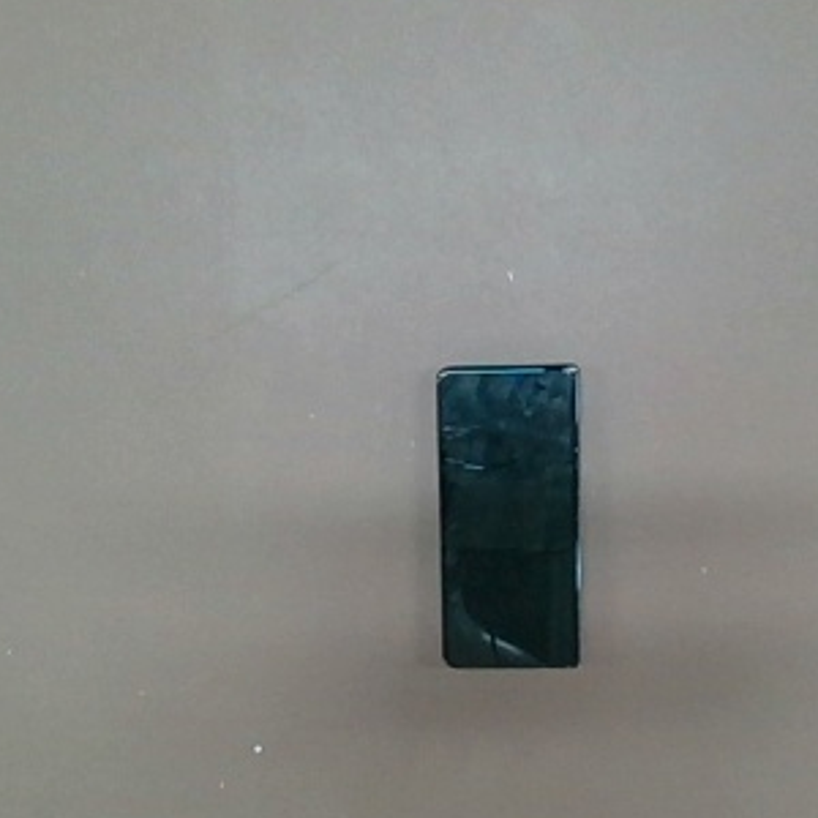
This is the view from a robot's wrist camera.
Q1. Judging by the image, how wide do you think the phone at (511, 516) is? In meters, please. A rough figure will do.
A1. 0.07 m

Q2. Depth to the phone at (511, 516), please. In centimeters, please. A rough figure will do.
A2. 55 cm

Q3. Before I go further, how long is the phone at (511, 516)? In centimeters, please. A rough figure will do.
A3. 16 cm

